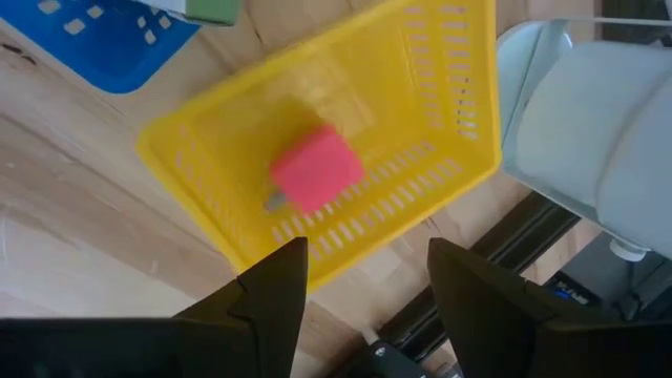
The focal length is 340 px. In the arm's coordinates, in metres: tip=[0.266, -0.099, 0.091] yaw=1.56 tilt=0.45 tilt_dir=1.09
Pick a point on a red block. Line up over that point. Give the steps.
Red block: at (314, 172)
Spot straight below the gripper: (303, 160)
Gap right in the image ≈ 0.005 m
Gap up in the image ≈ -0.008 m
Image right, in the arm's axes = (cos(yaw), sin(yaw)) = (cos(1.56), sin(1.56)) = (0.011, 1.000)
Image up, in the arm's axes = (-sin(yaw), cos(yaw)) = (-1.000, 0.011)
Move = gap right × image right + gap up × image up = 0.005 × (0.011, 1.000) + (-0.008) × (-1.000, 0.011) = (0.008, 0.005) m
New position = tip + move = (0.266, -0.099) + (0.008, 0.005) = (0.274, -0.094) m
Length of the move = √(0.008² + 0.005²) = 0.009 m
Lined up already (within 0.02 m)? 0.009 < 0.02, so yes
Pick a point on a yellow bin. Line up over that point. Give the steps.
Yellow bin: at (386, 105)
Spot straight below the gripper: (303, 160)
Gap right in the image ≈ 0.067 m
Gap up in the image ≈ 0.008 m
Image right, in the arm's axes = (cos(yaw), sin(yaw)) = (cos(1.56), sin(1.56)) = (0.011, 1.000)
Image up, in the arm's axes = (-sin(yaw), cos(yaw)) = (-1.000, 0.011)
Move = gap right × image right + gap up × image up = 0.067 × (0.011, 1.000) + 0.008 × (-1.000, 0.011) = (-0.007, 0.067) m
New position = tip + move = (0.266, -0.099) + (-0.007, 0.067) = (0.259, -0.032) m
Length of the move = √((-0.007)² + 0.067²) = 0.067 m
Lined up already (within 0.02 m)? 0.067 ≥ 0.02, so no
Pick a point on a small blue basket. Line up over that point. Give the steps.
Small blue basket: at (105, 42)
Spot straight below the gripper: (303, 160)
Gap right in the image ≈ -0.062 m
Gap up in the image ≈ 0.058 m
Image right, in the arm's axes = (cos(yaw), sin(yaw)) = (cos(1.56), sin(1.56)) = (0.011, 1.000)
Image up, in the arm's axes = (-sin(yaw), cos(yaw)) = (-1.000, 0.011)
Move = gap right × image right + gap up × image up = -0.062 × (0.011, 1.000) + 0.058 × (-1.000, 0.011) = (-0.059, -0.061) m
New position = tip + move = (0.266, -0.099) + (-0.059, -0.061) = (0.207, -0.160) m
Length of the move = √((-0.059)² + (-0.061)²) = 0.085 m
Lined up already (within 0.02 m)? 0.085 ≥ 0.02, so no
